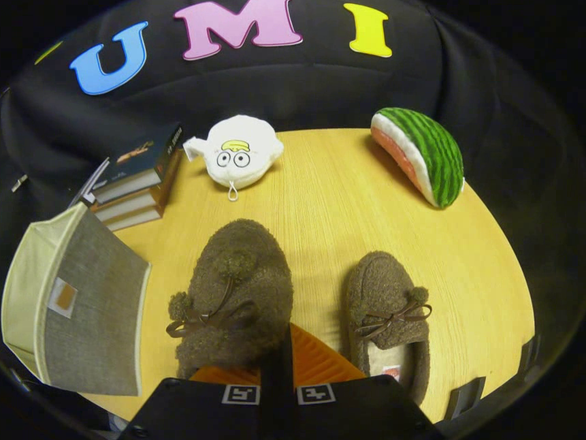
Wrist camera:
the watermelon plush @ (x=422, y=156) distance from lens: 32.2 centimeters
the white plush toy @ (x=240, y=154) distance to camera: 38.4 centimeters
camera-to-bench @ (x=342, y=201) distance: 38.9 centimeters
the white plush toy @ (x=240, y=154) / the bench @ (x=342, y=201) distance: 20.6 centimeters
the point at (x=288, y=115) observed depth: 68.5 centimeters
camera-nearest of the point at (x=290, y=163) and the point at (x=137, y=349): the point at (x=137, y=349)
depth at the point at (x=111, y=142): 55.9 centimeters
